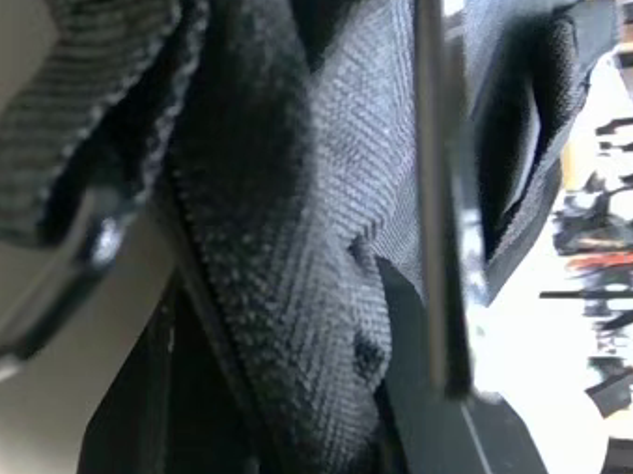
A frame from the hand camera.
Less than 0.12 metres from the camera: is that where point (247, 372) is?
yes
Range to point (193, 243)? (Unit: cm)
approx. 5.9 centimetres
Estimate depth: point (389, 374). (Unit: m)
approx. 0.067 metres
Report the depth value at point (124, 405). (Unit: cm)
approx. 6.3 centimetres
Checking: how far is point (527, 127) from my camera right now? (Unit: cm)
approx. 19.6 centimetres
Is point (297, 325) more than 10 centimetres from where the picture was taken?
no
